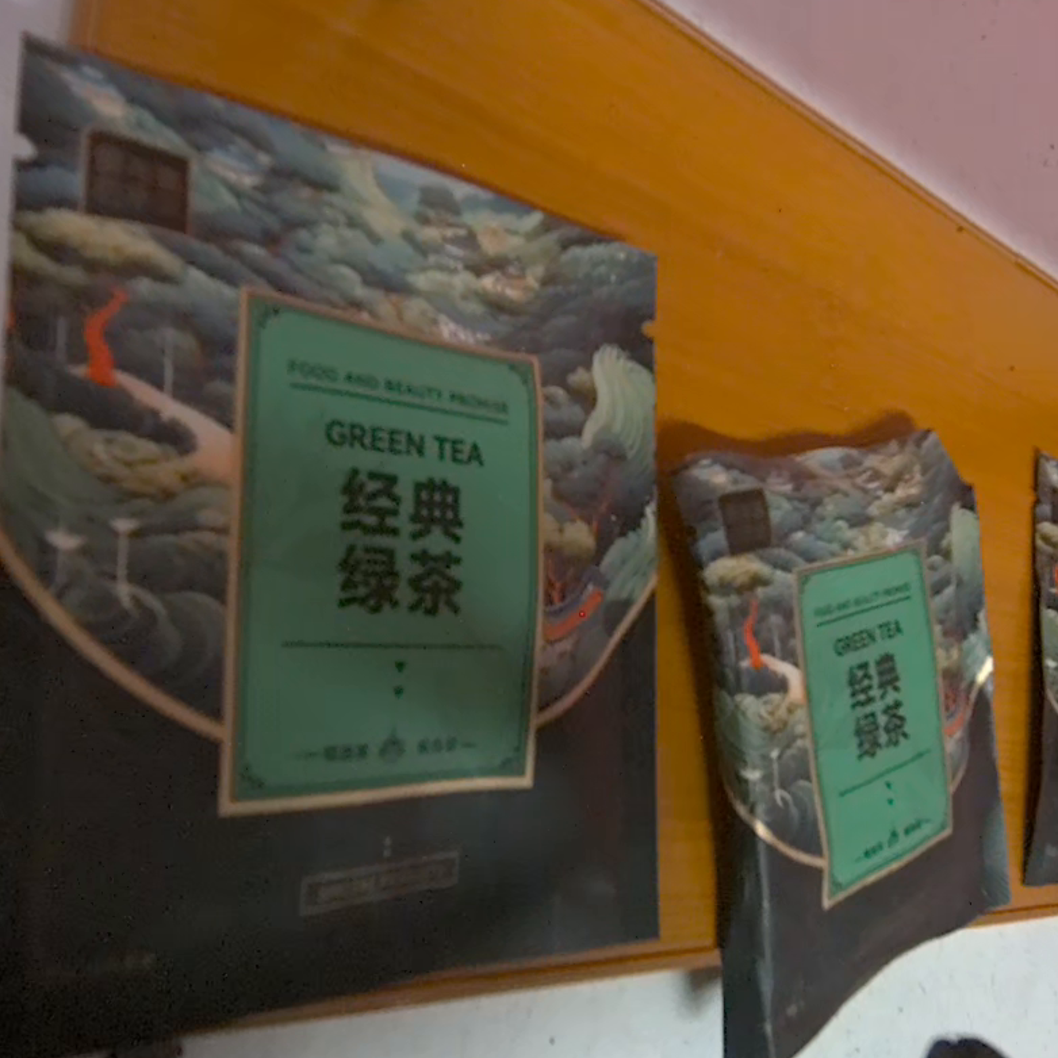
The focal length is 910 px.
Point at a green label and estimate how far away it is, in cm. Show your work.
Location: (383, 644)
Edge pixels: (376, 798), (395, 333)
Size in pixels = sqrt((395 - 376)^2 + (798 - 333)^2) = 465 px
Physical size ≈ 4.9 cm
Depth = focal length * physical size / size in pixels = 910 * 4.9 / 465 = 9.6 cm
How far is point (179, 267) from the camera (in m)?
0.091
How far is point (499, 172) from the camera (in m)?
0.122
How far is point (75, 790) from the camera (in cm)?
8.4
